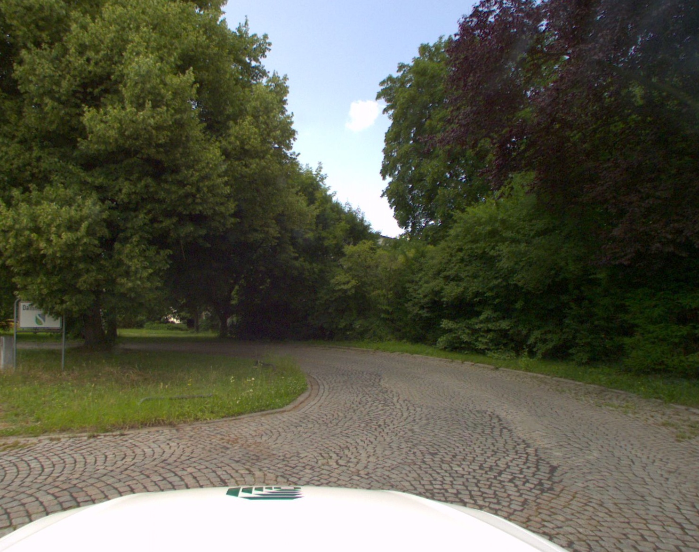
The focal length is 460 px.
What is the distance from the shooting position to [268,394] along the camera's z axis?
7874mm

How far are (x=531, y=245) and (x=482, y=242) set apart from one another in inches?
114

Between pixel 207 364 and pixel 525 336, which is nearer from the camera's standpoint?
pixel 207 364

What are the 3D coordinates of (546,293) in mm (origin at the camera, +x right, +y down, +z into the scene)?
(5437, 570, 14606)

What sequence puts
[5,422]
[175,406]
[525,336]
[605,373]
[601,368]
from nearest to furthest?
1. [5,422]
2. [175,406]
3. [605,373]
4. [601,368]
5. [525,336]

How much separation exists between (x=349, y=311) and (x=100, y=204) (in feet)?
47.6

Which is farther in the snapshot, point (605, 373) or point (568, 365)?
point (568, 365)

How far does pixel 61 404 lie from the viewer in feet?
19.3

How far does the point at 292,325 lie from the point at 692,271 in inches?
654

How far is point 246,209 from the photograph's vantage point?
1255cm

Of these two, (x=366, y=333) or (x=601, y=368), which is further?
(x=366, y=333)

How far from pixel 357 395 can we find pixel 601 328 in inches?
316

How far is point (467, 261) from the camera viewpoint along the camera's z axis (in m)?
18.3

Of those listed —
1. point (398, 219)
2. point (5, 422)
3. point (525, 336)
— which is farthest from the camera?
point (398, 219)

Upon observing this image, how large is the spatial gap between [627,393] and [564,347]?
15.8ft

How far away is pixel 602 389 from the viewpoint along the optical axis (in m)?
10.5

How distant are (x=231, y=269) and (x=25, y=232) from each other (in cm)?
1482

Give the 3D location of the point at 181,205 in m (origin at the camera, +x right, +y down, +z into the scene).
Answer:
(-3.81, -1.57, 9.85)

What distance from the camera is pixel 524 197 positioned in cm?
1476

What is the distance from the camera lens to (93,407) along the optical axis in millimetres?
5809

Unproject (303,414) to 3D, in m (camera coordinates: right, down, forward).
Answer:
(-0.76, 2.13, 6.98)

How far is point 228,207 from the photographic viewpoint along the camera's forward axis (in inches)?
425

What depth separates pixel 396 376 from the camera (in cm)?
1163
